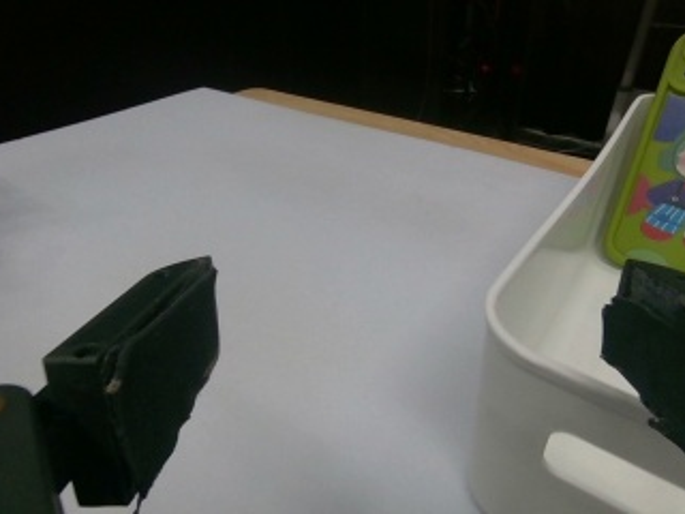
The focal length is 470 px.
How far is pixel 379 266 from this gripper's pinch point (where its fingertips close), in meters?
0.19

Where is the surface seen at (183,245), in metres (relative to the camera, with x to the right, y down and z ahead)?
(-0.113, -0.008, 0.337)

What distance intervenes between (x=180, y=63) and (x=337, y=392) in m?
1.35

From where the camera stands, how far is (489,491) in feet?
0.52

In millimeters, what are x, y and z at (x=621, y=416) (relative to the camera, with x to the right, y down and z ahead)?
(62, 35, 99)

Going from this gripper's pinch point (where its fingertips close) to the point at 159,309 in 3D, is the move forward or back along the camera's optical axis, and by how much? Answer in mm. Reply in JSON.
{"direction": "back", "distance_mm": 36}

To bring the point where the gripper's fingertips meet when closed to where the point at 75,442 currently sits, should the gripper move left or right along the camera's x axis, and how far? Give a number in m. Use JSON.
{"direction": "left", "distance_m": 0.050}

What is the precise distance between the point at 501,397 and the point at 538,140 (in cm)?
214.1

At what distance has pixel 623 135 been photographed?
10.14 inches

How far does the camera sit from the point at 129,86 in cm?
123.0

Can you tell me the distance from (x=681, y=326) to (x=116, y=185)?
1.442 ft

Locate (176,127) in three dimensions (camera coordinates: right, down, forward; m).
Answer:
(-0.188, -0.148, 0.537)

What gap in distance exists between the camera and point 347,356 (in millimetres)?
242

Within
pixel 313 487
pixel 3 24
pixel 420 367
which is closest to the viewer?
pixel 313 487

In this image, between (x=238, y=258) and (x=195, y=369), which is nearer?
(x=195, y=369)

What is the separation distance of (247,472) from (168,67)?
1.35m

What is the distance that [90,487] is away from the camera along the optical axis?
0.07 meters

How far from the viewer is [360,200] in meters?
0.38

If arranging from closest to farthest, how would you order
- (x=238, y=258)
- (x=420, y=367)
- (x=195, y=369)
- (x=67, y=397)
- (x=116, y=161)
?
(x=67, y=397), (x=195, y=369), (x=420, y=367), (x=238, y=258), (x=116, y=161)

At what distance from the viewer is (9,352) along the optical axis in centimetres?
25.8

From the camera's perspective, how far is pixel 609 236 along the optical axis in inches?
11.28

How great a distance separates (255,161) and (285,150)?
0.04m

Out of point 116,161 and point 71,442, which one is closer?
point 71,442

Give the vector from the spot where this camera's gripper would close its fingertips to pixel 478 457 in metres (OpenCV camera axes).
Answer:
(0.032, 0.062, 0.043)

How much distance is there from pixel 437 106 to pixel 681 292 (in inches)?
67.51

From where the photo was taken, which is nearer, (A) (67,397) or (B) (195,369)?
(A) (67,397)

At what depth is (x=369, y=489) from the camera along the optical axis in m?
0.18
